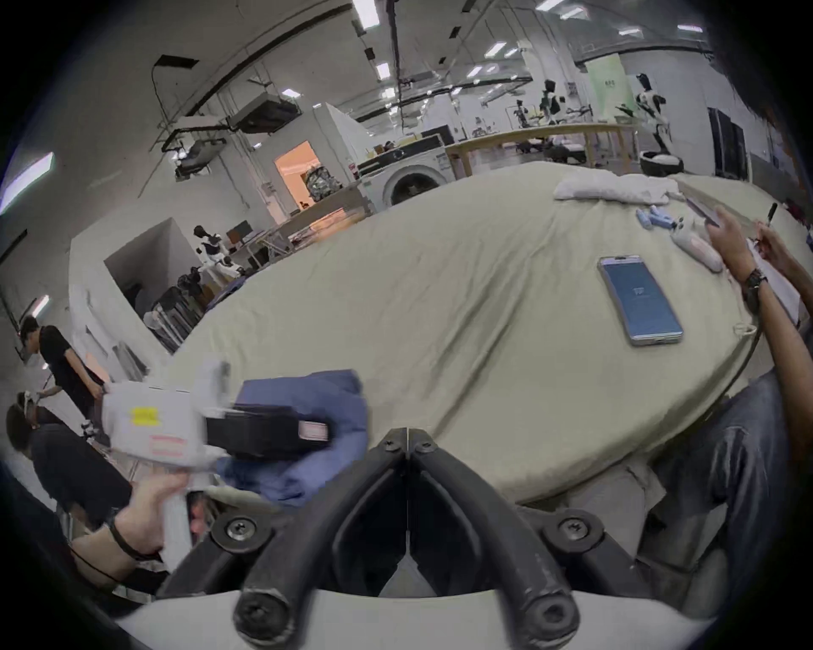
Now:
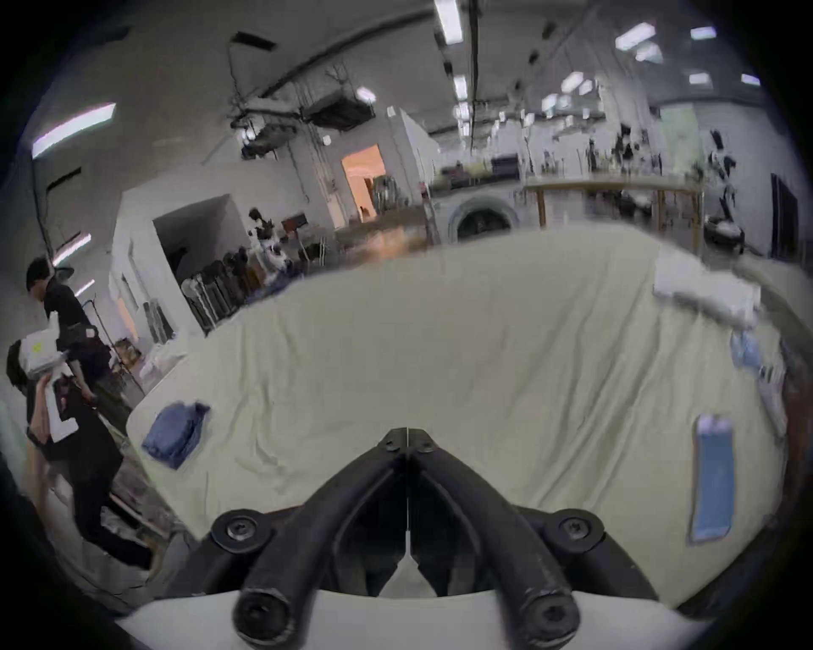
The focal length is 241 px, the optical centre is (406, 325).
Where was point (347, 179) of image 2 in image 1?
[282, 178]
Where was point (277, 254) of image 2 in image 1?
[229, 265]
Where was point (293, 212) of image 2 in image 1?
[236, 222]
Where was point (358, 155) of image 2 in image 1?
[291, 154]
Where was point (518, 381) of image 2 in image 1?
[433, 275]
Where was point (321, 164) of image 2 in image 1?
[255, 170]
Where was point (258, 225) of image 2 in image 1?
[205, 241]
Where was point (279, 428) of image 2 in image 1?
[254, 369]
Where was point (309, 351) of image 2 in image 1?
[271, 314]
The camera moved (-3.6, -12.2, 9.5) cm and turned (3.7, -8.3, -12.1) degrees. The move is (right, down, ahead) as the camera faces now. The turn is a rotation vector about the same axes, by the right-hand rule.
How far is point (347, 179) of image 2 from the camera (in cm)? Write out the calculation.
In image 1: (282, 178)
Lens distortion: too large to triangulate
Depth by eye ≈ 580.3 cm
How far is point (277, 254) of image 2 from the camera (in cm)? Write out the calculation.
In image 1: (229, 265)
Lens distortion: too large to triangulate
Depth by eye ≈ 363.2 cm
